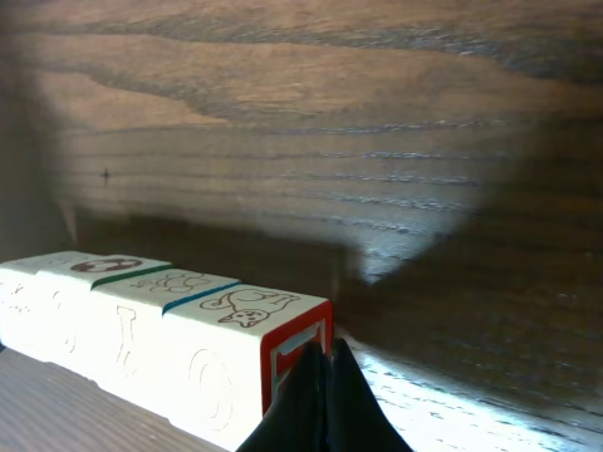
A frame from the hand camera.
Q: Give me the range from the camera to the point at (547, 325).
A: 7.8 cm
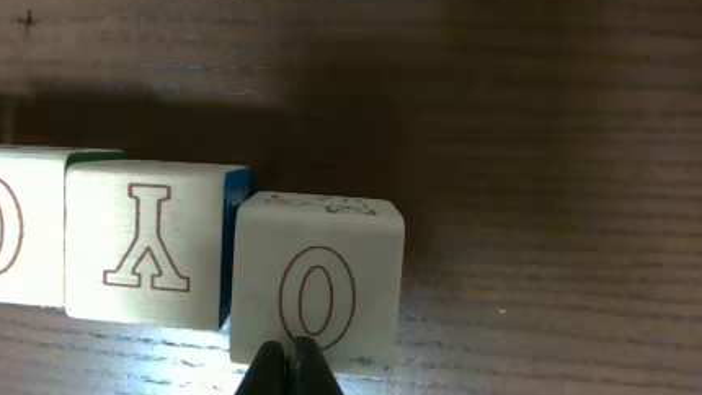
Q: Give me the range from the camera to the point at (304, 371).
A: 8.0 cm
